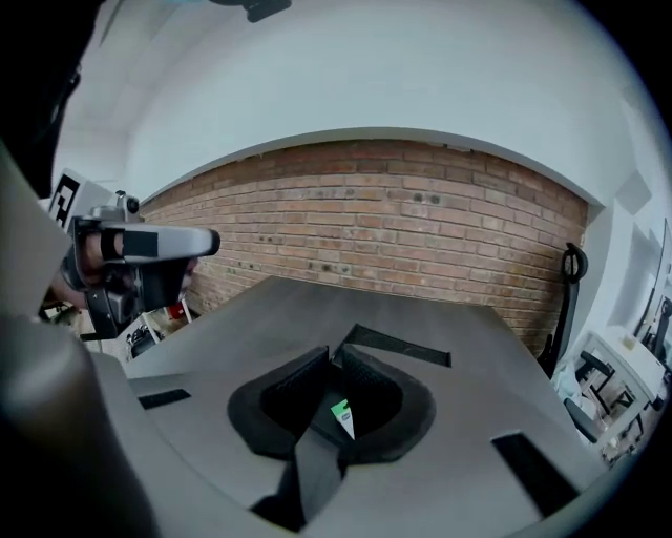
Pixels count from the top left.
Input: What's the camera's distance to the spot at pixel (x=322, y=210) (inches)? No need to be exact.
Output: The camera is 36 inches from the spot at pixel (x=322, y=210).
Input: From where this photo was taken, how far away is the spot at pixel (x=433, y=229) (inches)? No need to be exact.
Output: Approximately 30 inches.
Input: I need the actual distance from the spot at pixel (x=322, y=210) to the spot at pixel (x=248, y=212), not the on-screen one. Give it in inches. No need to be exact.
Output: approx 24 inches
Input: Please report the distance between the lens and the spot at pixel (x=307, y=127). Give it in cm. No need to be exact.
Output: It's 64 centimeters away.
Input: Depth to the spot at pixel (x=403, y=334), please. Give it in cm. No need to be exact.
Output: Depth: 61 centimeters.
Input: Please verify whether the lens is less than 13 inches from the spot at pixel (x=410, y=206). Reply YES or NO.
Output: NO.
